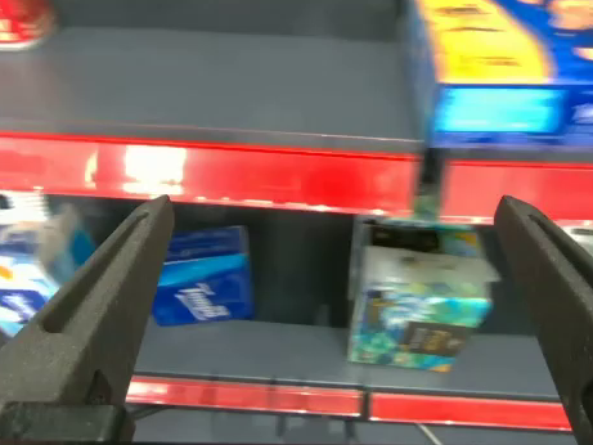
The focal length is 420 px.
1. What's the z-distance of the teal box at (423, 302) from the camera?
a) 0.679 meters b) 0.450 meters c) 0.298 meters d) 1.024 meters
b
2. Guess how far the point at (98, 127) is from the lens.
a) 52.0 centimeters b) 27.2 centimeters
b
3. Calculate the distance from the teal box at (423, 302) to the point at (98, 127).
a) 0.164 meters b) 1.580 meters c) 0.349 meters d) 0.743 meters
c
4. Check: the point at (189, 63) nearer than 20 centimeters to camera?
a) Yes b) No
b
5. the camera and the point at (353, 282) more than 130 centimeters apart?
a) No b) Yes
a
